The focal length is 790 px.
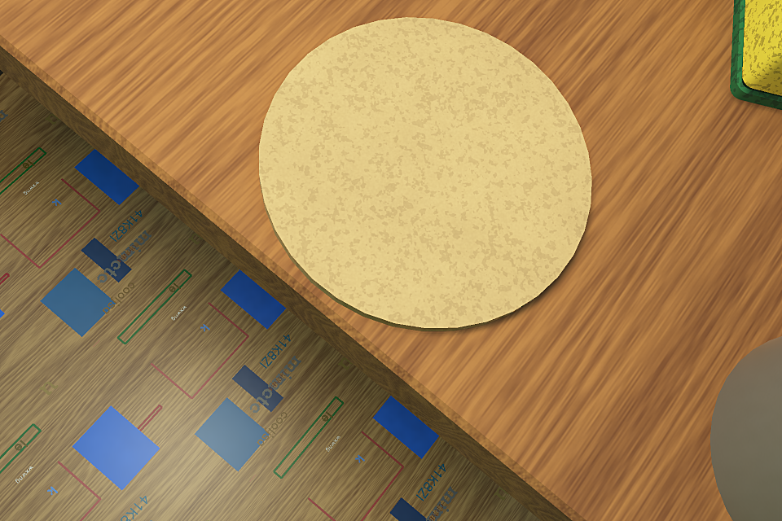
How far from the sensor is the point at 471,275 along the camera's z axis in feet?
0.710

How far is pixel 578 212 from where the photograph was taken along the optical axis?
0.745ft

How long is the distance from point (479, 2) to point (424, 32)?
24 mm

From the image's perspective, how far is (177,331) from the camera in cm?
91.8

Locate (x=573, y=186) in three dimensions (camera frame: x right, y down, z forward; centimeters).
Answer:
(5.3, -2.1, 22.9)

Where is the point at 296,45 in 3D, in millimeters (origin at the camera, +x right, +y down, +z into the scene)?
(-28, -64, 235)

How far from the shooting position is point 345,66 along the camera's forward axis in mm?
231

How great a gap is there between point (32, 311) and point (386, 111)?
793 millimetres

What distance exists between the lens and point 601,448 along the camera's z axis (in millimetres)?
211

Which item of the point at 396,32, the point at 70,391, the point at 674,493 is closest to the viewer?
the point at 674,493

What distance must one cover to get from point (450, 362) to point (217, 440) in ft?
2.391

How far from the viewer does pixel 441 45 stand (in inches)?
9.35

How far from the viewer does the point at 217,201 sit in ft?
0.711

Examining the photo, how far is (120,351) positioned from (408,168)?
75.9 centimetres

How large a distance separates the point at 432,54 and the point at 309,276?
78 mm

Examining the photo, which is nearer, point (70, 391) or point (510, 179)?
point (510, 179)

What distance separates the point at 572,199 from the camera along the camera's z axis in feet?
0.749

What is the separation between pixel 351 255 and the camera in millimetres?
213

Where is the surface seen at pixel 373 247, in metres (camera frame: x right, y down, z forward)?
(-0.005, -0.003, 0.215)

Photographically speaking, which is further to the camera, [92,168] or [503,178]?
[92,168]

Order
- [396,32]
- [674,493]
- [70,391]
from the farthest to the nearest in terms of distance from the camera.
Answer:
1. [70,391]
2. [396,32]
3. [674,493]

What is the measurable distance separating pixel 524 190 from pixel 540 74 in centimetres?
3.9

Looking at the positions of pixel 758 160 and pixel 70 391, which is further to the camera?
pixel 70 391
